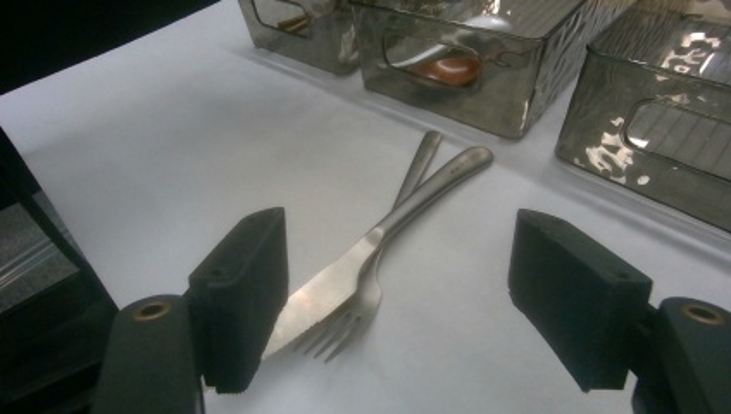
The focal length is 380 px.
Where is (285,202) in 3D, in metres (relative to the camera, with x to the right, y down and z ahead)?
(-0.055, -0.003, 0.260)

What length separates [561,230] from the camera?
85 millimetres

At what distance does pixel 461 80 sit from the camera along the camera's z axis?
11.96 inches

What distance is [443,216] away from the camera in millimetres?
235

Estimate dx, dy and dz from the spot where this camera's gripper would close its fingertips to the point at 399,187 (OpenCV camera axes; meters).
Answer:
(0.014, -0.020, 0.144)

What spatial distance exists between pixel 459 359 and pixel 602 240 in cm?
10.8

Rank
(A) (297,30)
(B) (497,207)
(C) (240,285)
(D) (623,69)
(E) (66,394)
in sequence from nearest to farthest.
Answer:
(C) (240,285), (D) (623,69), (B) (497,207), (E) (66,394), (A) (297,30)

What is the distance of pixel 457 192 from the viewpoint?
0.246 m

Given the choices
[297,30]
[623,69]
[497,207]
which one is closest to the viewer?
[623,69]

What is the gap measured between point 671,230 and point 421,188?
0.463ft

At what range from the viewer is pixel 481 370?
17.4cm

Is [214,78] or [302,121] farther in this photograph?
[214,78]

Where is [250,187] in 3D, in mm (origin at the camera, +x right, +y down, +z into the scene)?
(-84, -15, 274)

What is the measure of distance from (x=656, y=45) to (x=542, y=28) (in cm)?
9.7

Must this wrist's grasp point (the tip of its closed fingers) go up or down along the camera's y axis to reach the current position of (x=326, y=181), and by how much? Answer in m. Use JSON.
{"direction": "up", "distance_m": 0.025}

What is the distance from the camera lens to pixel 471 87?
0.855ft

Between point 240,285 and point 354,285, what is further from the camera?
point 354,285

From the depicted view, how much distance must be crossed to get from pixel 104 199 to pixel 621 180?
1.186 feet

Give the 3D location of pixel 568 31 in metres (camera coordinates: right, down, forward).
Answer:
(0.128, -0.111, 0.235)

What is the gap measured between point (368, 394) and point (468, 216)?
118 millimetres

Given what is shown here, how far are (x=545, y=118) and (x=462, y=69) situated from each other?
7.7 cm

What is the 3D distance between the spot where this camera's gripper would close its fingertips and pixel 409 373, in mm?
97

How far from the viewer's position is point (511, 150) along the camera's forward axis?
0.868ft

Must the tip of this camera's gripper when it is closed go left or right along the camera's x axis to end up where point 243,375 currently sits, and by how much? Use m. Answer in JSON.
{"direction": "left", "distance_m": 0.032}

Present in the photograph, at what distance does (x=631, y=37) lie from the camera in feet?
0.825

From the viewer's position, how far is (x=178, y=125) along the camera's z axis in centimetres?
34.1

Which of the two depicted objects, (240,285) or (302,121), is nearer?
(240,285)
